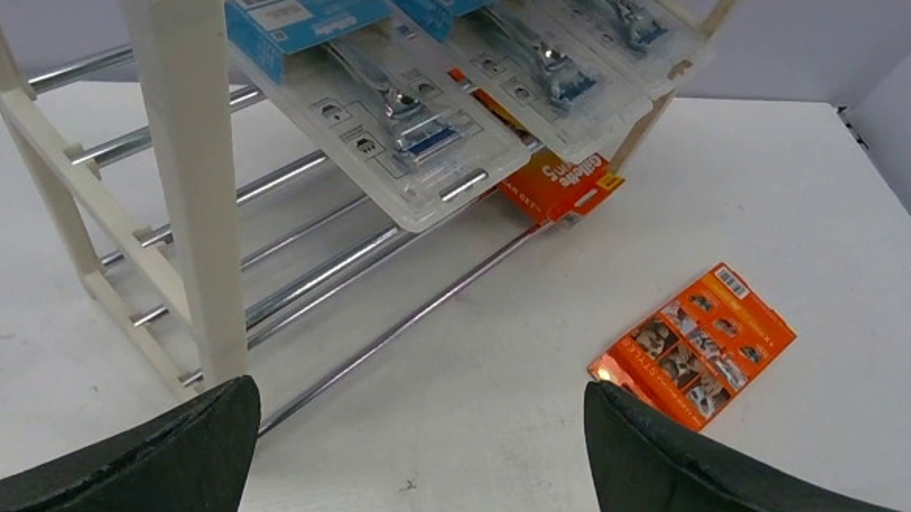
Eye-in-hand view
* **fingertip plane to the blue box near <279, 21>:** 25 centimetres
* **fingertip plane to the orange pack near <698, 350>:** 24 centimetres
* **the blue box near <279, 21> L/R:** Left
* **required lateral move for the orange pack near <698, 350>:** Right
